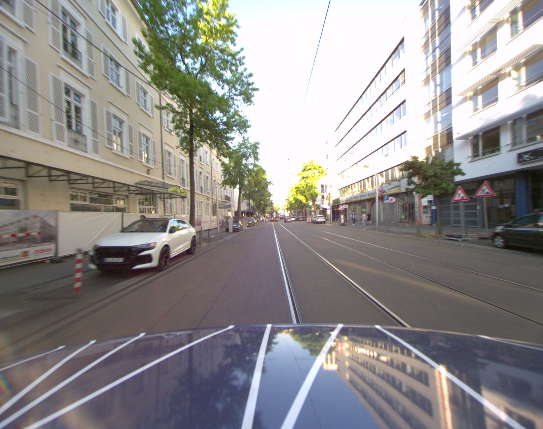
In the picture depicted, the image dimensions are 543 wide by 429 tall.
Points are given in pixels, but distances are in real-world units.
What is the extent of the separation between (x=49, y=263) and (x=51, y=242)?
31.4 inches

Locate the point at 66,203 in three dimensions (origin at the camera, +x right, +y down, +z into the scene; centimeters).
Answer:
(-909, -47, 924)

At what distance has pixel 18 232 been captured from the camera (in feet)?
22.4

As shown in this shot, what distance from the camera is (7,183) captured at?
7326 millimetres

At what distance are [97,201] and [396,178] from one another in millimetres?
27129

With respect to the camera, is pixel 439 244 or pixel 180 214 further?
pixel 180 214

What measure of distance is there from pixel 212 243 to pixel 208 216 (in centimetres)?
1346

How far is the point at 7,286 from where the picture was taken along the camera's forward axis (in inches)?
221

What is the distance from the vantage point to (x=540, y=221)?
703 centimetres

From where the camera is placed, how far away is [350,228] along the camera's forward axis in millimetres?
24944

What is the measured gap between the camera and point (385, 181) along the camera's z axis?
23.4 metres

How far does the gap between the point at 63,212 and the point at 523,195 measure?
78.7ft

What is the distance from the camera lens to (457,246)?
10334 mm

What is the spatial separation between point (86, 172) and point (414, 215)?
2681 centimetres

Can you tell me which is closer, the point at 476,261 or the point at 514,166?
the point at 476,261

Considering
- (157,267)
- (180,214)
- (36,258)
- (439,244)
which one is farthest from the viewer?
(180,214)

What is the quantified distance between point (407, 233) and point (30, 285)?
66.8 feet

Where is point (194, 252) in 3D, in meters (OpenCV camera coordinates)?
(-3.65, 1.80, 9.94)

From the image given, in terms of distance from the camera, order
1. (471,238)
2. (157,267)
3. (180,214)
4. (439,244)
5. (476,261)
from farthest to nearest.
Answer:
1. (180,214)
2. (471,238)
3. (439,244)
4. (476,261)
5. (157,267)

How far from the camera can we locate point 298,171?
49299 millimetres

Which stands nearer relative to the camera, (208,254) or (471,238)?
(208,254)

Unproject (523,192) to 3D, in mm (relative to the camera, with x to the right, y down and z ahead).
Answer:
(14619, -1280, 12404)

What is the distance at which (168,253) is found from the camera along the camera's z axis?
7150mm
